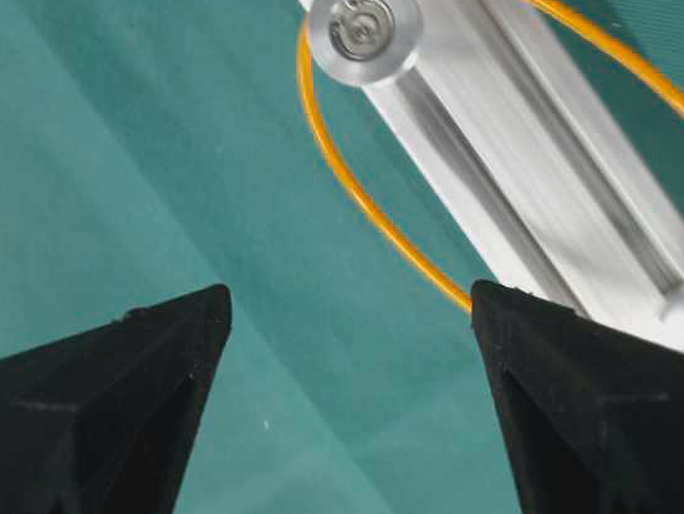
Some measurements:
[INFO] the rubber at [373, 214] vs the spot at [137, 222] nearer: the rubber at [373, 214]
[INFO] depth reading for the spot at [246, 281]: 324 mm
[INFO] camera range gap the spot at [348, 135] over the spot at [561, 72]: 43 mm
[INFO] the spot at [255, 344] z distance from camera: 330 mm
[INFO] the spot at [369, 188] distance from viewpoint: 309 mm
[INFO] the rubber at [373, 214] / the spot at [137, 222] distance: 122 mm
